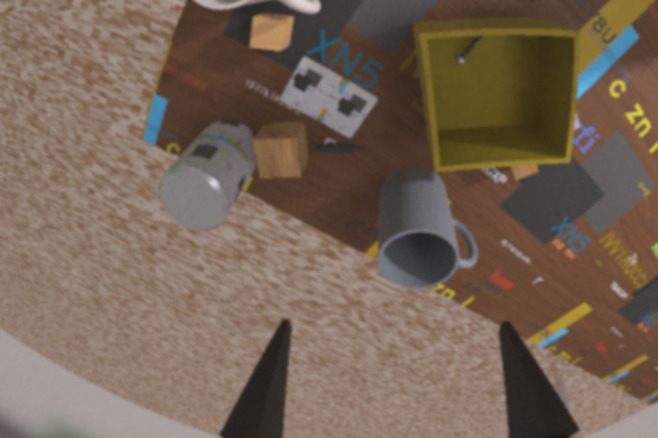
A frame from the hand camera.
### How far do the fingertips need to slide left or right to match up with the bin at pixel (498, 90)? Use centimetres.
From here, 11 centimetres to the right.

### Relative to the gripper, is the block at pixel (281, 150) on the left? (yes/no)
yes

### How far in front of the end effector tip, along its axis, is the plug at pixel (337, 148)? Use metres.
That'd be 0.27 metres.

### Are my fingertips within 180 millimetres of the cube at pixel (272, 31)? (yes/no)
no

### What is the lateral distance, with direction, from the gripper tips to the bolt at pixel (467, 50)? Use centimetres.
Estimate: 8 centimetres to the right.

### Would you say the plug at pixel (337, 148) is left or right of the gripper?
I'd say left.

